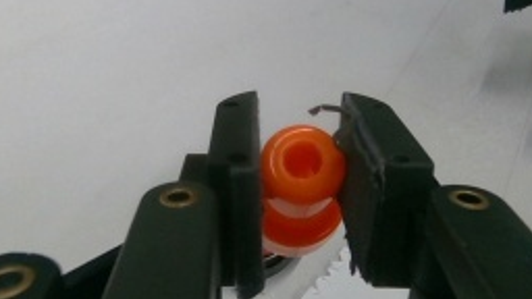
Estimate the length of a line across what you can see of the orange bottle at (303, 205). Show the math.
Physical size ≈ 3.3 cm
Opposite edges: (303, 125), (303, 254)
Size in the image = 254 - 125 = 129 px
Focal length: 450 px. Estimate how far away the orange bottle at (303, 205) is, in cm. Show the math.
Depth = focal length × physical size / size in the image = 450 × 3.3 / 129 = 11.5 cm
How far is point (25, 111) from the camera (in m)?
0.26
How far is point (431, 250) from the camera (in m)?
0.08
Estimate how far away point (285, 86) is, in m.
0.30
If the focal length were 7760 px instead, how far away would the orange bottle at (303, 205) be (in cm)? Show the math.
Depth = focal length × physical size / size in the image = 7760 × 3.3 / 129 = 198.5 cm
